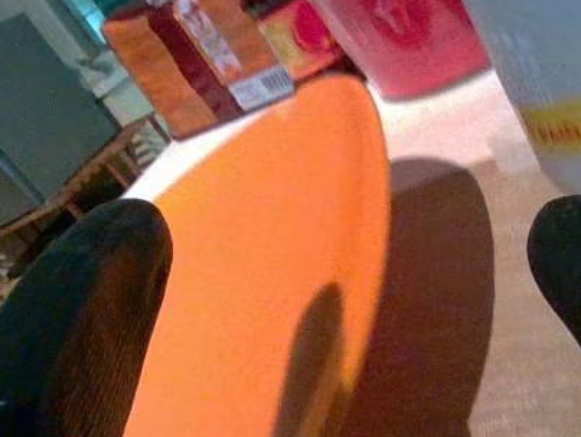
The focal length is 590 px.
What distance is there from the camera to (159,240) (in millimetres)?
94

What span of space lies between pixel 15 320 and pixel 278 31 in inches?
13.06

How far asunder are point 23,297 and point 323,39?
0.326m

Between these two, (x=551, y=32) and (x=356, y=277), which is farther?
(x=551, y=32)

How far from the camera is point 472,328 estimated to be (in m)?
0.152

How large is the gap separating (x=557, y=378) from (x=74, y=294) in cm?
10.5

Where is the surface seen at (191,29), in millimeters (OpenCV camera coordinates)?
(-78, -147, 445)

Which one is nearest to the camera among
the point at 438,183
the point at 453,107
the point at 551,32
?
the point at 551,32

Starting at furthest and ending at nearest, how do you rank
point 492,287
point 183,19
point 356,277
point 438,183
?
point 183,19 → point 438,183 → point 492,287 → point 356,277

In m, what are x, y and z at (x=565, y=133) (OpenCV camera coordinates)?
(0.074, -0.023, 0.151)

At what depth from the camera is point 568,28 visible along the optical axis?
0.127 metres

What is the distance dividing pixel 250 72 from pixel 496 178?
11.49 inches

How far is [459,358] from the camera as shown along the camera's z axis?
14.7 cm

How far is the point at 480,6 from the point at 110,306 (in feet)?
0.389

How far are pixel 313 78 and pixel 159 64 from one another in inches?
6.43

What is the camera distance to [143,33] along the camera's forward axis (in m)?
0.466

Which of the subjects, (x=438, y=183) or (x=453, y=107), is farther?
(x=453, y=107)

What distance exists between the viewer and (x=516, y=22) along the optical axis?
13.6 cm

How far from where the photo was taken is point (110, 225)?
3.32 inches

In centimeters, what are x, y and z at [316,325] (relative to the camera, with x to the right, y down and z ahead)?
(0.7, 2.7, 14.8)

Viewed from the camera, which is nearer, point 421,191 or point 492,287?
point 492,287

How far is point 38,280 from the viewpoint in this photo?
7.2cm

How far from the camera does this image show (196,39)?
449mm
